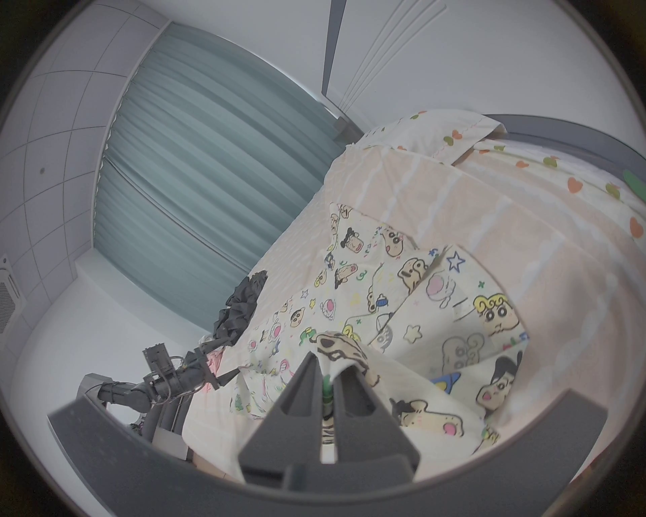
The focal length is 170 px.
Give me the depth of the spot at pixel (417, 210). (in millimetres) 245 millimetres
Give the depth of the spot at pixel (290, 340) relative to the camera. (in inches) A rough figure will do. 14 inches
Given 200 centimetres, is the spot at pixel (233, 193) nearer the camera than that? yes
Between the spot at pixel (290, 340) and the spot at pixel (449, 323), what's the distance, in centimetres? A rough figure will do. 32 centimetres
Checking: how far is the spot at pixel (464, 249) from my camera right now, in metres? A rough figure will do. 0.17 metres
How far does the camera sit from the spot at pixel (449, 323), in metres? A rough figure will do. 0.15 metres
